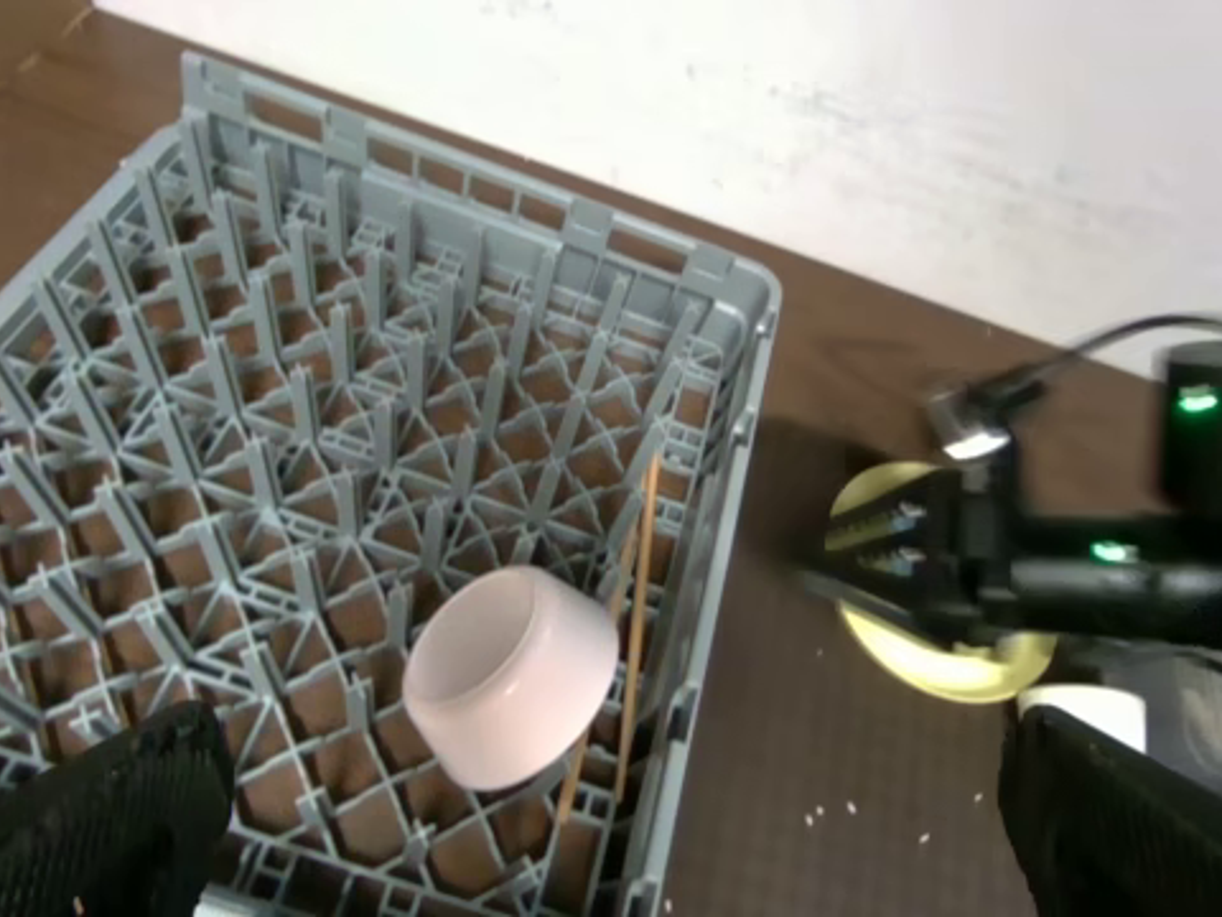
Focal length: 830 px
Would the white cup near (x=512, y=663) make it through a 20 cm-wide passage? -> yes
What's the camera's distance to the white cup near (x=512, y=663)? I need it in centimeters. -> It's roughly 39.5 cm from the lens.
